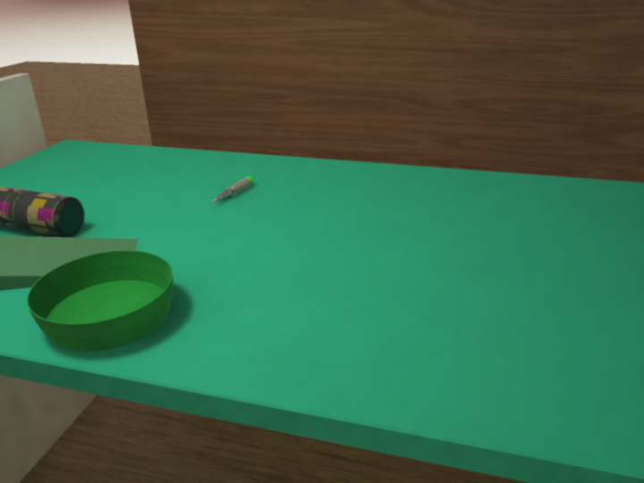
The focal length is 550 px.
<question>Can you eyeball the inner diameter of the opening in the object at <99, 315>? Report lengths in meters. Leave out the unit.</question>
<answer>0.13</answer>
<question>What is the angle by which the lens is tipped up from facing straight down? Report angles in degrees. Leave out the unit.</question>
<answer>62</answer>
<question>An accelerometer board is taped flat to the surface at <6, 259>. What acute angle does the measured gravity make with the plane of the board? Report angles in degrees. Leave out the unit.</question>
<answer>82</answer>
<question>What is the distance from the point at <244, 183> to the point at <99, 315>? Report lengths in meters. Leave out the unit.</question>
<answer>0.35</answer>
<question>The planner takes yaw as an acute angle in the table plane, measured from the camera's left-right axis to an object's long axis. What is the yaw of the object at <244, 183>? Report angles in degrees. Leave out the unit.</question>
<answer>62</answer>
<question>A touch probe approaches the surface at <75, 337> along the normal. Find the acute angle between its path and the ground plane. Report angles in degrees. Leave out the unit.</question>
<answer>13</answer>
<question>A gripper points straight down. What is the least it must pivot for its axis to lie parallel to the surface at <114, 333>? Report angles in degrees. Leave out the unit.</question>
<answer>13</answer>
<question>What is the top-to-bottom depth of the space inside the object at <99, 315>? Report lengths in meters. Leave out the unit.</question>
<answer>0.03</answer>
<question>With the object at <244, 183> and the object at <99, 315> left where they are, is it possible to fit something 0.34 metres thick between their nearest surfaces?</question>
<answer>no</answer>
